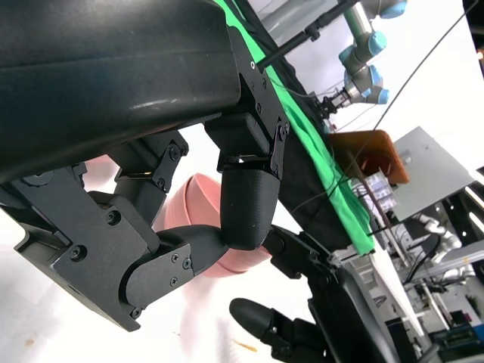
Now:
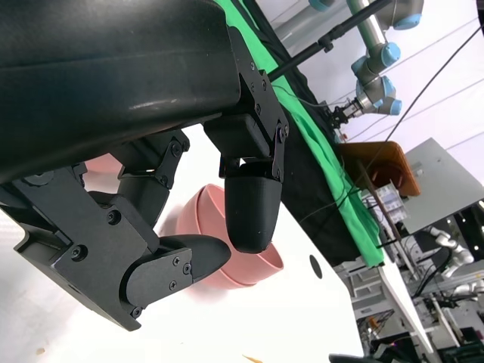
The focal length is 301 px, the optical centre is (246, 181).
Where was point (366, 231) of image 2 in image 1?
[357, 219]
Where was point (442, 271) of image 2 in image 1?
[432, 257]
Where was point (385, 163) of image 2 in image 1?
[374, 152]
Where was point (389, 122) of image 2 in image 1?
[377, 111]
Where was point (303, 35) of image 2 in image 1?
[290, 26]
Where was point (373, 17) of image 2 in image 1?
[359, 5]
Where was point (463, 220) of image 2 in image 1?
[452, 207]
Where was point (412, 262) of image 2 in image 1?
[403, 250]
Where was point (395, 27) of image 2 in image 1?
[382, 16]
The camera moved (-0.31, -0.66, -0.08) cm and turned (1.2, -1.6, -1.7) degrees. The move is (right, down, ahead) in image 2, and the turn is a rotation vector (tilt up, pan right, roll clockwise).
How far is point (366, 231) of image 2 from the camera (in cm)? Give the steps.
Match in image 1: (357, 219)
Lens distortion: small
With the camera's turn undone = (357, 219) rotated by (-1.2, 1.6, 1.7) degrees = (366, 229)
Parallax in y = 229 - 231 = -2 px, too small to triangulate
Depth ≈ 104.7 cm
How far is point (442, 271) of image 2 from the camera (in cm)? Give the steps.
Match in image 1: (432, 257)
Lens distortion: small
With the camera's turn undone = (432, 257) rotated by (-1.2, 1.6, 1.7) degrees = (442, 271)
Parallax in x = 442 - 442 = 0 px, too small to triangulate
Depth ≈ 267.7 cm
